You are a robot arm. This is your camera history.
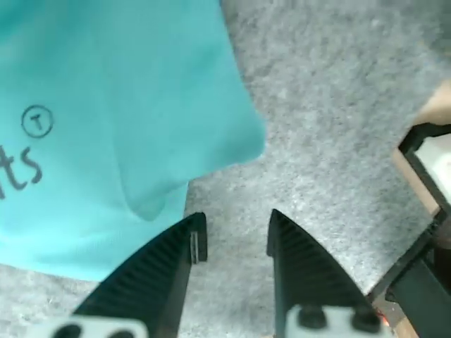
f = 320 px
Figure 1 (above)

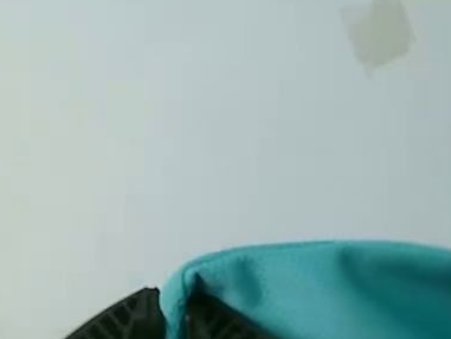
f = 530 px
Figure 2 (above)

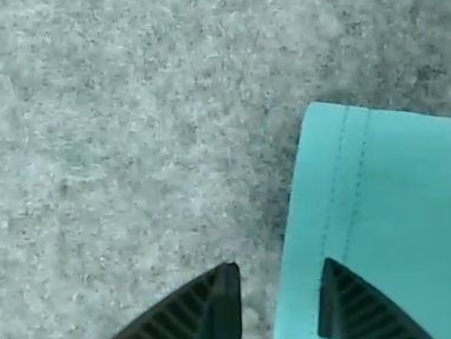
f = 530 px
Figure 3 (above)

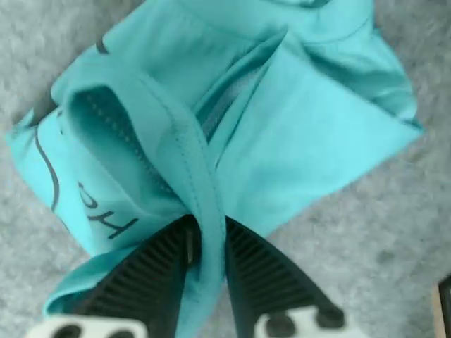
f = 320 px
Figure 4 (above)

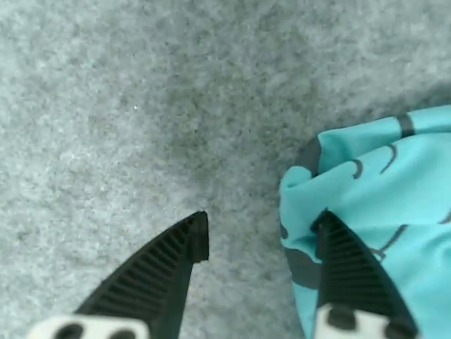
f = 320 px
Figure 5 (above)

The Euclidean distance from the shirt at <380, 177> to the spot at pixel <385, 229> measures 0.021m.
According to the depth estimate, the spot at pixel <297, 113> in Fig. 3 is 0.157m from the camera.
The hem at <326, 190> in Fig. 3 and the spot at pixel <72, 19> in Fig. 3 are 0.094m apart.
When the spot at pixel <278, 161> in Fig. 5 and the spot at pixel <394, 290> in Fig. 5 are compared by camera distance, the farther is the spot at pixel <278, 161> in Fig. 5.
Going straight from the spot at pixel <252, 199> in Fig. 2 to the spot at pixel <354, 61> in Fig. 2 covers 0.169m.
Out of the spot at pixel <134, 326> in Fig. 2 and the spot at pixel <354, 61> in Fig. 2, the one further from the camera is the spot at pixel <354, 61> in Fig. 2.
